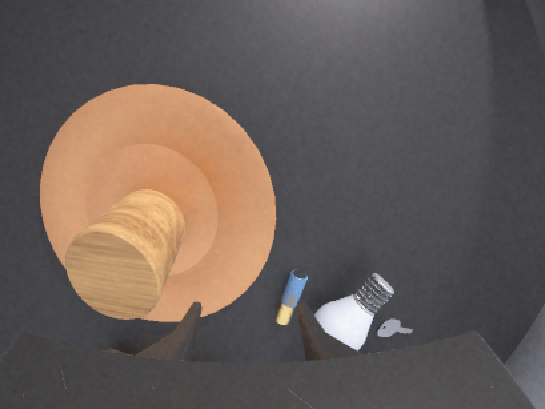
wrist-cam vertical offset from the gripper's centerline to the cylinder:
Up 0.7 inches
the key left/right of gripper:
Right
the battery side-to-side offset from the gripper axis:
Right 1.4 inches
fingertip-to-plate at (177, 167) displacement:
Left 2.0 inches / up 1.9 inches / forward 3.5 inches
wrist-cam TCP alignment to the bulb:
Right 3.3 inches / down 2.3 inches
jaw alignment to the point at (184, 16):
Left 1.8 inches / up 6.2 inches
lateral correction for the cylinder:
Left
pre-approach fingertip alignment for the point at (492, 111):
Right 9.1 inches / up 4.6 inches
